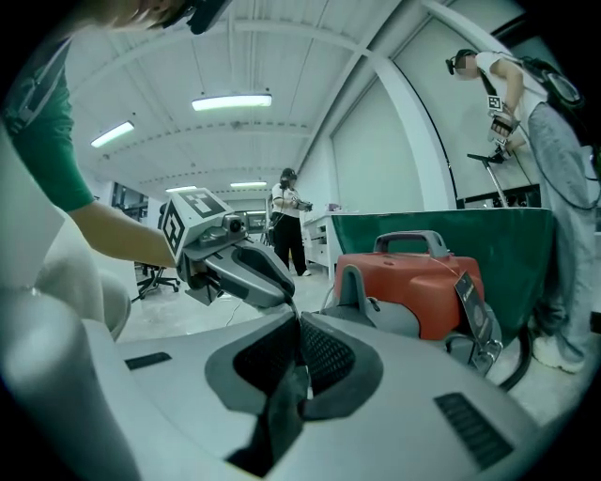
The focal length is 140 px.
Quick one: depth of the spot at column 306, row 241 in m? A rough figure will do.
1.7m.

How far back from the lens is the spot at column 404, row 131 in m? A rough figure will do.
Around 1.0m.

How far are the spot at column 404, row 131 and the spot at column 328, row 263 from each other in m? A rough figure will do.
Close to 1.7m.

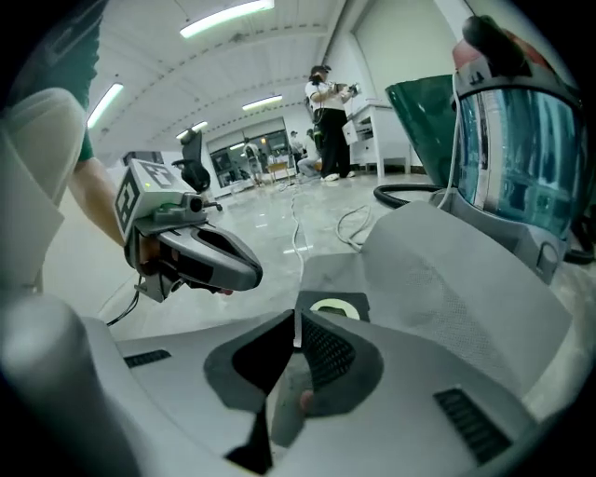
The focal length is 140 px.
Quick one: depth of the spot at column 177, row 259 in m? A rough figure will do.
0.1m.

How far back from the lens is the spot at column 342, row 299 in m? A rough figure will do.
Around 0.2m.

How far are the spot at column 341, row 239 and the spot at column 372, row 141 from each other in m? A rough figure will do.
Close to 1.5m.

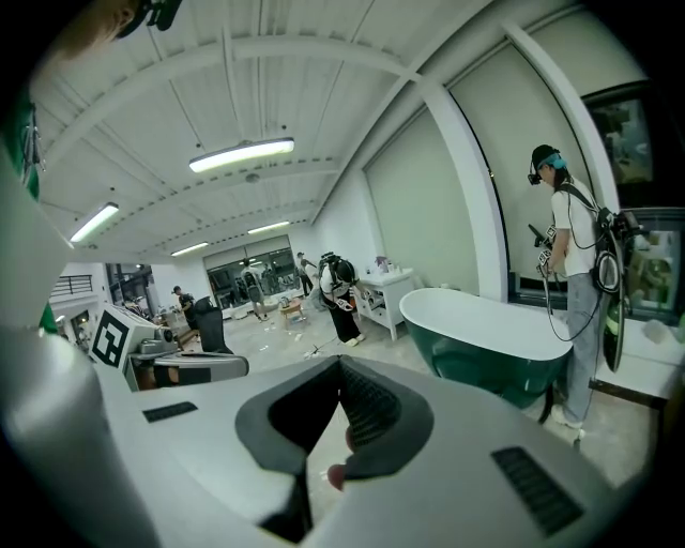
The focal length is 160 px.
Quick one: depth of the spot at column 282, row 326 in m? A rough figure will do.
3.3m.

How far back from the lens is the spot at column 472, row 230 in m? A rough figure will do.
Around 1.1m.

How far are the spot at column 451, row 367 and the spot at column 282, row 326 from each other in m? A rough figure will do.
Close to 3.2m.

